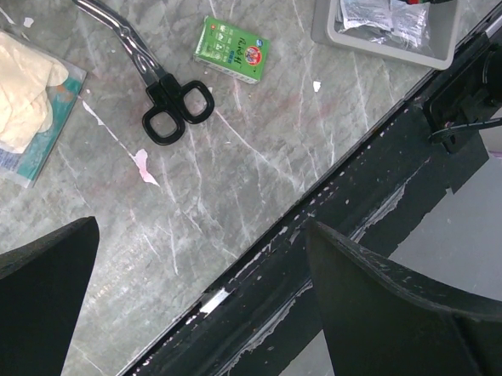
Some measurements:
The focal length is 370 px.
1. The small green box width, in cm? No need to be exact.
4cm
2. What's the physical length of the small green box, in cm? No need to be exact.
6cm
3. Can you tell how far the worktop is from the camera, in cm? No need to be exact.
33cm
4. How far does the small green box lie from the point of view of this shot, in cm? No need to be exact.
29cm
